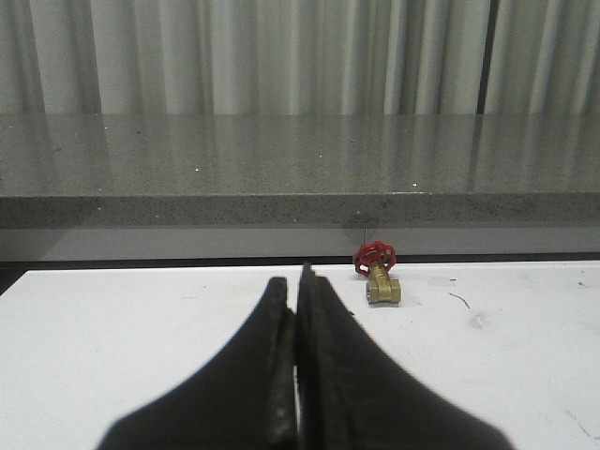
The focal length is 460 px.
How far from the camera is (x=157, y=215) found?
57.0cm

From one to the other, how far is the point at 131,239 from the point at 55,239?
0.303 feet

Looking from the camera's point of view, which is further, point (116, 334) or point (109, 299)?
point (109, 299)

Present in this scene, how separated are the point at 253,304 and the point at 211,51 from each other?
810 millimetres

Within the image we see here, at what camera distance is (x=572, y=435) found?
33.4 cm

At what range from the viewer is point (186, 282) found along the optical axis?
547 mm

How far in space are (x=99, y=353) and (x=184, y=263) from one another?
0.608 ft

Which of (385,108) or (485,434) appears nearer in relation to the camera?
(485,434)

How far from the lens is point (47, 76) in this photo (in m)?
1.087

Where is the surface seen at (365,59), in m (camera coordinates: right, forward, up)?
(0.163, 1.165, 0.366)

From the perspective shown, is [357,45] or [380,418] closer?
[380,418]

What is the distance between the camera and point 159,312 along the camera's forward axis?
48.6 cm

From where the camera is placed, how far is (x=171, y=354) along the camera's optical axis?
0.421m

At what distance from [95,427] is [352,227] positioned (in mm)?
352

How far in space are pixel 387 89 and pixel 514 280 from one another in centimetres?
73.8

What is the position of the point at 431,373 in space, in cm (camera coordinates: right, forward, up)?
(11.3, 39.8, -14.6)

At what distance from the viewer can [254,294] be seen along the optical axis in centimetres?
52.0

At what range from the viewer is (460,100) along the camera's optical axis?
1200 mm

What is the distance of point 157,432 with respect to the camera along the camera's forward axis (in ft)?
0.185

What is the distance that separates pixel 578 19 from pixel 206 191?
108.9 cm

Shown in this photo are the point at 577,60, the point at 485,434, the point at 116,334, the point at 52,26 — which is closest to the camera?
the point at 485,434

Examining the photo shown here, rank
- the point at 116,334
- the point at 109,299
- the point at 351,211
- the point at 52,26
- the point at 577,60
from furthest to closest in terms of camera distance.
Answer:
the point at 577,60
the point at 52,26
the point at 351,211
the point at 109,299
the point at 116,334

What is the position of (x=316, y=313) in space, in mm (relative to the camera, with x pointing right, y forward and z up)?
(3, 98, -23)
